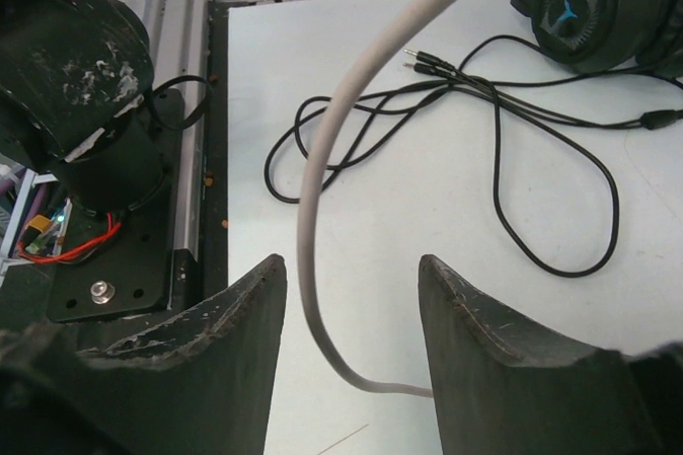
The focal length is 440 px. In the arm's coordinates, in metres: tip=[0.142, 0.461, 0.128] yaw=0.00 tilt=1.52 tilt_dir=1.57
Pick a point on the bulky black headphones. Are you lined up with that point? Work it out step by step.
Bulky black headphones: at (666, 16)
Spot straight below the gripper: (359, 370)
Error right in the picture: about 0.232 m
Error up in the picture: about 0.231 m
Picture right, in the arm's axes = (cos(yaw), sin(yaw)) = (cos(0.00), sin(0.00)) = (1.000, 0.000)
Picture up, in the arm's axes = (-sin(yaw), cos(yaw)) = (0.000, 1.000)
Move = error right * picture right + error up * picture up = 0.232 * (1.000, 0.000) + 0.231 * (0.000, 1.000) = (0.232, 0.231) m
Target = tip + move = (0.142, 0.461) + (0.232, 0.231) = (0.374, 0.692) m
Length of the move = sqrt(0.232^2 + 0.231^2) = 0.327 m
Lined up (within 0.02 m)? 0.327 >= 0.02, so no
